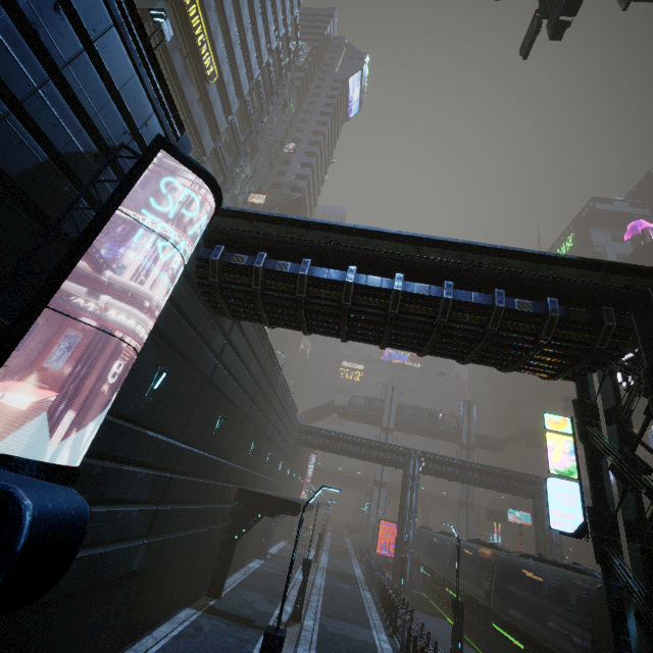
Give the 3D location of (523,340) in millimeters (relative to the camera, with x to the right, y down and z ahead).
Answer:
(5395, 376, 8922)

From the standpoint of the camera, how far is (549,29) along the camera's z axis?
1458cm

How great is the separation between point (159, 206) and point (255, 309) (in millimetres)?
3979

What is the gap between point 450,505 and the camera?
7600 cm

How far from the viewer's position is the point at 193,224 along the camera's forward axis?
370 inches

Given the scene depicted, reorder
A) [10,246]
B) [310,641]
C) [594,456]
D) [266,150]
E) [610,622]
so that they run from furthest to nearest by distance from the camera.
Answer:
1. [266,150]
2. [310,641]
3. [594,456]
4. [610,622]
5. [10,246]

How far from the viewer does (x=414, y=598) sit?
87.8ft

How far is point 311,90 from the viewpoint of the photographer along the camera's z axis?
2559 inches

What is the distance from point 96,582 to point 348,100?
84.5 metres

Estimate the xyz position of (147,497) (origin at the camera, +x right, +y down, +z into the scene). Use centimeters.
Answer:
(-527, 503, 960)

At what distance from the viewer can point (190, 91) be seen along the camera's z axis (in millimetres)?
22891

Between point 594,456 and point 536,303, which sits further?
point 594,456

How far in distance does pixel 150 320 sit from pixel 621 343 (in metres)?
11.8

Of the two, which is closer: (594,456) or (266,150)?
(594,456)

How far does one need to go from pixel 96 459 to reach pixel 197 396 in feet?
15.2

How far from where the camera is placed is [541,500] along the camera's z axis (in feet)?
110

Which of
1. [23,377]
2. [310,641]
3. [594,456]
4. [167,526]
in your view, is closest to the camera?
[23,377]

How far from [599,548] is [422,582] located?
2927cm

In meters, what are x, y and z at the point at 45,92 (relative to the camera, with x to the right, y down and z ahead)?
(-4.28, -3.56, 4.97)

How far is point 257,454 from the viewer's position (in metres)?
21.8

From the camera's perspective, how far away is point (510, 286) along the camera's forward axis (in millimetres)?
8852

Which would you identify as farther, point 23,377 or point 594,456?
point 594,456

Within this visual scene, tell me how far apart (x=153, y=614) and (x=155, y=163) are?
48.7ft
